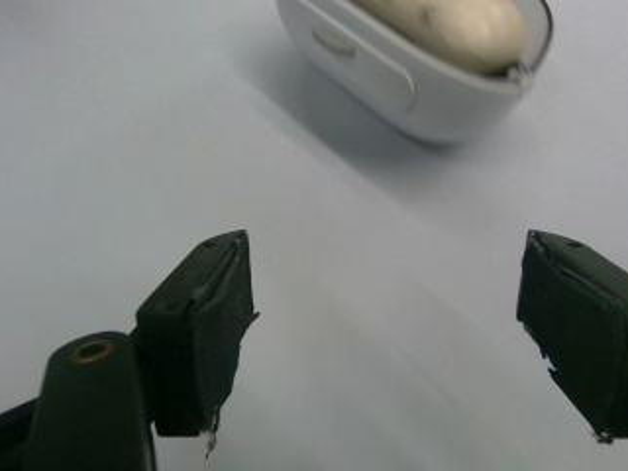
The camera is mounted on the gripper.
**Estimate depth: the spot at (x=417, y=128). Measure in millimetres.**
180 millimetres.

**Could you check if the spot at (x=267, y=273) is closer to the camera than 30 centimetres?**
Yep.

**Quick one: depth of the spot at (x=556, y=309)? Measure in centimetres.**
8.2 centimetres.

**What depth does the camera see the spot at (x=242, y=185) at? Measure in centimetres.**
20.5 centimetres.

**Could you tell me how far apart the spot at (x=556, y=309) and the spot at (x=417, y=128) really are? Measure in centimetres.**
11.6 centimetres.

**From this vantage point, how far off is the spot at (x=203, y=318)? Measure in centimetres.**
7.2 centimetres.

